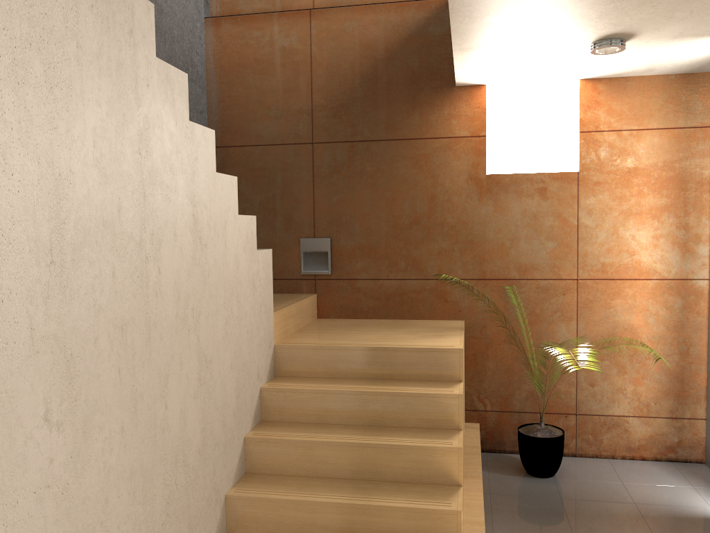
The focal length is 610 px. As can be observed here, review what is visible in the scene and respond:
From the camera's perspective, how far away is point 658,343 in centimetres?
404

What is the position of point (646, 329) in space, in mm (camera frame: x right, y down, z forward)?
(1920, 413, 4049)

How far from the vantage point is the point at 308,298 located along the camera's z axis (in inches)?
166

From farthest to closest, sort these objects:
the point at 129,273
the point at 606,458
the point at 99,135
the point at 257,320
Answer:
the point at 606,458 → the point at 257,320 → the point at 129,273 → the point at 99,135

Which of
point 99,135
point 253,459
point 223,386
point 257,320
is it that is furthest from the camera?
point 257,320

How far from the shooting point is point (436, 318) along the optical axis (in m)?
4.30

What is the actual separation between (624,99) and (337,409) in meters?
2.71

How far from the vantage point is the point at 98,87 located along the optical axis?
1.83m

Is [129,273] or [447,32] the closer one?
[129,273]

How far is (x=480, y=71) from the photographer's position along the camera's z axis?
12.5 ft

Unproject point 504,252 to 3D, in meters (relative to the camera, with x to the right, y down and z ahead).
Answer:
(1.02, -0.09, 4.18)

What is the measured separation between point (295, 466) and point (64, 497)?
1.43 m

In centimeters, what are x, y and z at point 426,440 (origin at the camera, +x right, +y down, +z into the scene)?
(34, 82, 292)

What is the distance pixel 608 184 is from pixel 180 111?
2876 mm

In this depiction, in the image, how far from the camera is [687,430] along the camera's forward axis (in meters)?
4.04

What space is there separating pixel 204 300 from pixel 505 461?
256cm

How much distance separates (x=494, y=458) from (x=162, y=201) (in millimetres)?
2993

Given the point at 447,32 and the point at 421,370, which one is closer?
the point at 421,370

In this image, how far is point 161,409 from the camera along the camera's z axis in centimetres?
220

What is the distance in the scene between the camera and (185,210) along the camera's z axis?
239 centimetres

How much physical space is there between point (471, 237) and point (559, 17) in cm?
169

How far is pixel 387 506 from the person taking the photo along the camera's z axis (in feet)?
8.64

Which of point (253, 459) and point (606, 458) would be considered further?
point (606, 458)
